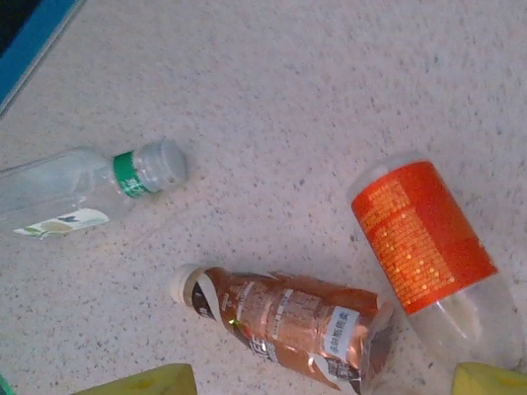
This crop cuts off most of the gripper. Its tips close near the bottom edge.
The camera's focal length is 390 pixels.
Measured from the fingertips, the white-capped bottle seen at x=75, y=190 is 30.8 cm away.
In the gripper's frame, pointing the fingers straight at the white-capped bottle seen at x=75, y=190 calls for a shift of 20.1 cm left and 3.1 cm down.
